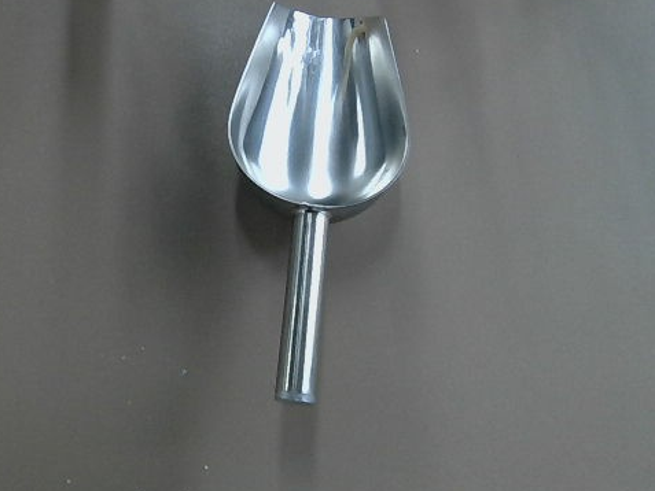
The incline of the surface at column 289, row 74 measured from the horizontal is 19 degrees.
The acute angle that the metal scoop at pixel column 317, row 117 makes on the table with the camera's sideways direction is 90 degrees.
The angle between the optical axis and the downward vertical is 15 degrees.
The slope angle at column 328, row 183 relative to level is 10 degrees.
